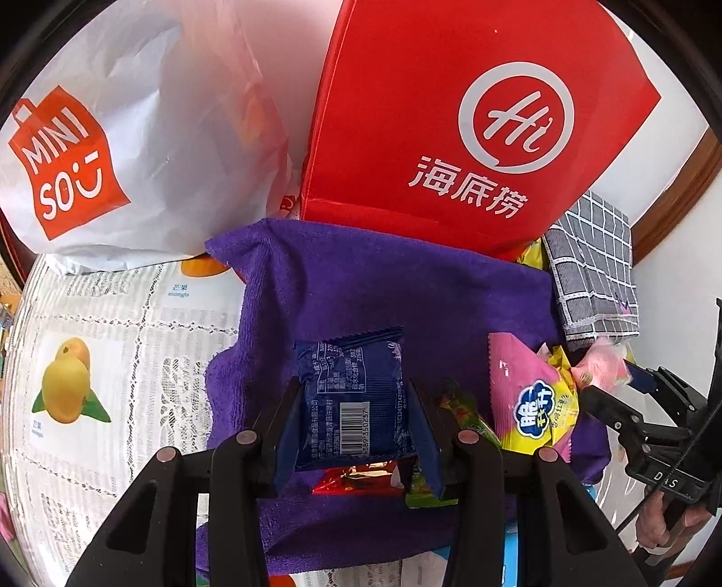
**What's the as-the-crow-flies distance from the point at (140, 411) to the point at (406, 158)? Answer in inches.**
It comes to 9.1 inches.

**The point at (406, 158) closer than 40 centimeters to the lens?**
Yes

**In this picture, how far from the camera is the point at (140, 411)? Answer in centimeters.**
Depth: 12.8 centimeters.

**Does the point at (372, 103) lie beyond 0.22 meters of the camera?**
No

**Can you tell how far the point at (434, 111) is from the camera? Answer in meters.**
Maybe 0.118 meters.

